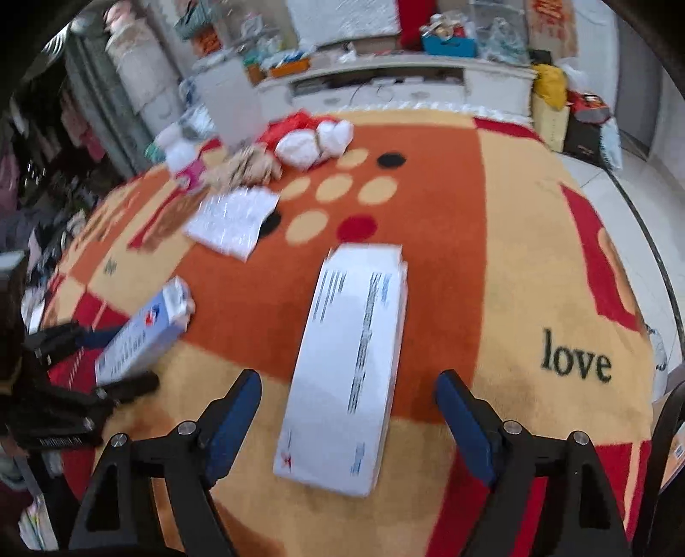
Could you figure out which of pixel (448, 121) and pixel (246, 503) is farther away?
Pixel (448, 121), by depth.
Depth to pixel (502, 128), please.
I'd say 24.4 centimeters.
What's the distance from my viewpoint to pixel (170, 240)?
About 25.3 centimeters.
Determine whether pixel (146, 385) is positioned at a distance of less than 7 centimeters from the camera. (Y/N)
N.
Calculate the distance from pixel (286, 172) to pixel (246, 503).
29.3 centimeters
